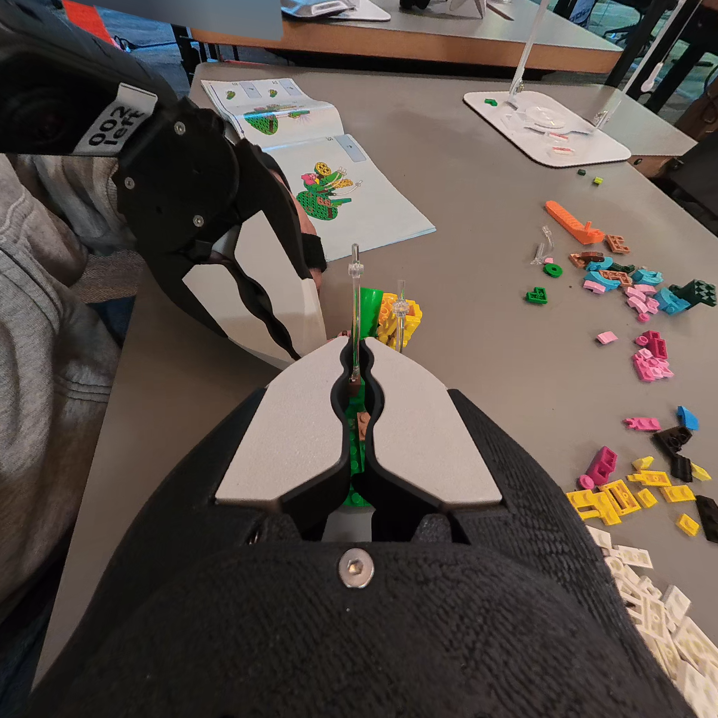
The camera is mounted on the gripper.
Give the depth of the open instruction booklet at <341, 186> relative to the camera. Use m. 0.318 m
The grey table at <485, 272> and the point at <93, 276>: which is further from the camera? The point at <93, 276>
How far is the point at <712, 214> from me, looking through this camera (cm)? 40.4 cm
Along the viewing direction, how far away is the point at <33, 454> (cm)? 18.0 cm
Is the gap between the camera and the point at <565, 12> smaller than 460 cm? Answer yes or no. Yes
